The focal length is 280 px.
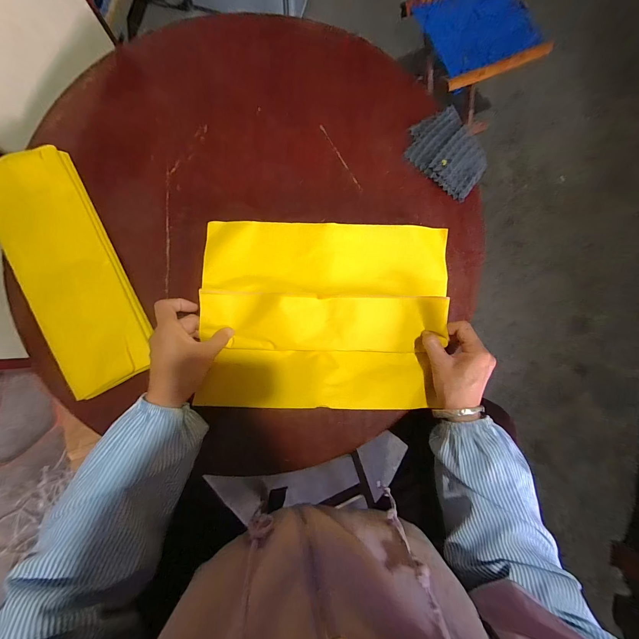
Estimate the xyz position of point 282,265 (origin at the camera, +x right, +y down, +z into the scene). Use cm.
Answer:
(-5.4, -7.8, 41.2)

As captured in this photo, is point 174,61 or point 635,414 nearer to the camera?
point 174,61

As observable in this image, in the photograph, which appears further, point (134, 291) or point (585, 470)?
point (585, 470)

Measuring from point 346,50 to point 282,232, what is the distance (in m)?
0.349

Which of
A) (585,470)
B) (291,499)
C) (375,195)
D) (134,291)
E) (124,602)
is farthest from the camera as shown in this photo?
(585,470)

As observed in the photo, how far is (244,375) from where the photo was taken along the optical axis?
401 mm

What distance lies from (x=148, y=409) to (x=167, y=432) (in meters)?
0.031

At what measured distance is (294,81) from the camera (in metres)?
0.482

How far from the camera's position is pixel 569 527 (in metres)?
0.927

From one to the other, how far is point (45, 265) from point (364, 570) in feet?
1.715

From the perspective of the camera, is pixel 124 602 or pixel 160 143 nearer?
pixel 124 602

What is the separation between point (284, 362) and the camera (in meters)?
0.400

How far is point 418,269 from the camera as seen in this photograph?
42.0 cm

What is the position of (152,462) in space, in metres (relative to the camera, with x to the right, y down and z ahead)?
(-0.171, 0.146, 0.289)

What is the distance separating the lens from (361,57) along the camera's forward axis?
0.473 metres

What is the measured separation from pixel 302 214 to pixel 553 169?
114.5 cm

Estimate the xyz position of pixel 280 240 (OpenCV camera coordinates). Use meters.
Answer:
(-0.056, -0.114, 0.408)

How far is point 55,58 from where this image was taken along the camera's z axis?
1.650 ft

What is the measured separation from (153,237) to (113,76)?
0.934 feet

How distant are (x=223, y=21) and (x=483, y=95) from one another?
38.15 inches

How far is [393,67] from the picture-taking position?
18.50 inches

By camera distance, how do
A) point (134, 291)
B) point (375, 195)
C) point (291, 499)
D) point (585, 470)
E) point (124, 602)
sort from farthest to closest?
point (585, 470), point (291, 499), point (375, 195), point (134, 291), point (124, 602)

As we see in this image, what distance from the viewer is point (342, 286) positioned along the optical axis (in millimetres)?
418
